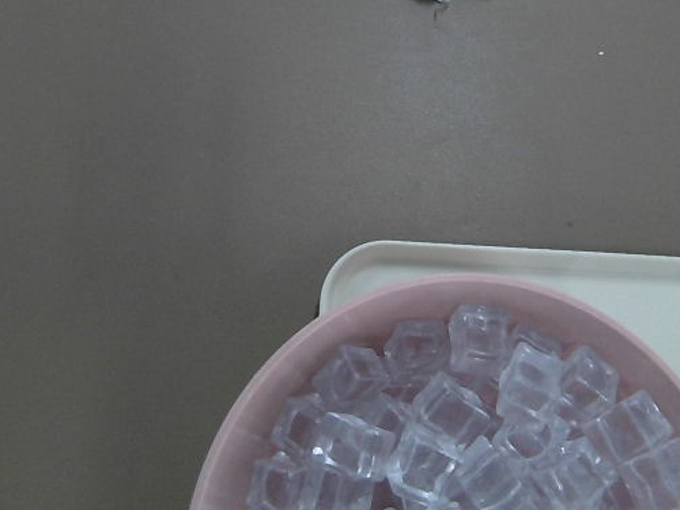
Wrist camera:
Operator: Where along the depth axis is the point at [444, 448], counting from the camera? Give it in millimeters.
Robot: Roughly 254 millimeters
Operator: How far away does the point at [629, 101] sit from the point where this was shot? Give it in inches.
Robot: Roughly 15.0 inches
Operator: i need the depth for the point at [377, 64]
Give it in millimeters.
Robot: Roughly 382 millimeters
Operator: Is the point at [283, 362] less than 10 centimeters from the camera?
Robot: Nope
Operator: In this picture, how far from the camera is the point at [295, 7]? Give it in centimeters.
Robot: Roughly 39.2 centimeters
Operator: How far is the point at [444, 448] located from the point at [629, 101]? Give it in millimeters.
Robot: Roughly 257 millimeters
